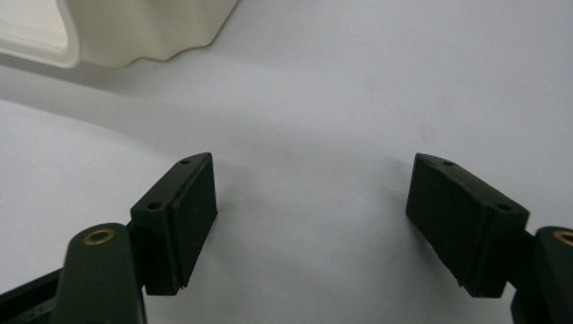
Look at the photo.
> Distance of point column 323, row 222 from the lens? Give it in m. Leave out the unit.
0.103
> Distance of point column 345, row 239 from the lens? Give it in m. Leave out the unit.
0.101
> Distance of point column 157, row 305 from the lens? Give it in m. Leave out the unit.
0.090
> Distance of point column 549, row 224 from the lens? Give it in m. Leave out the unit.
0.103
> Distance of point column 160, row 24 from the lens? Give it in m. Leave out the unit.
0.119
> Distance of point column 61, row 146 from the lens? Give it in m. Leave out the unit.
0.116
